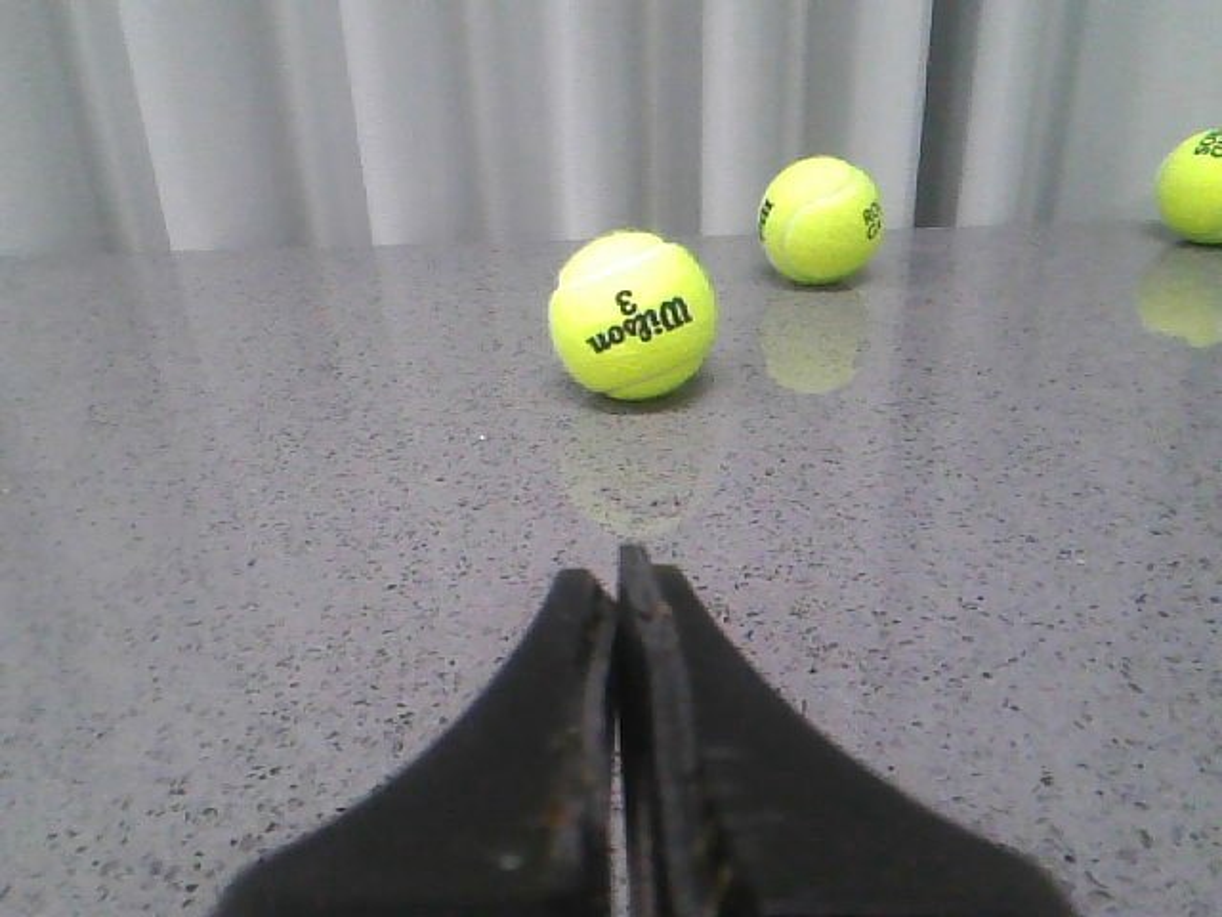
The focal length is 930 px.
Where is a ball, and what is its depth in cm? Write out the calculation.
Pixel: (634, 304)
Edges: (606, 395), (659, 237)
Apparent size = √((659 - 606)² + (395 - 237)²) = 167 px
Actual size ≈ 6.5 cm
Depth = focal length · actual size / apparent size = 930 · 6.5 / 167 = 36.2 cm
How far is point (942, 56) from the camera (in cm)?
61.9
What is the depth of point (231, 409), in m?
0.399
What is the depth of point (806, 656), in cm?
23.6
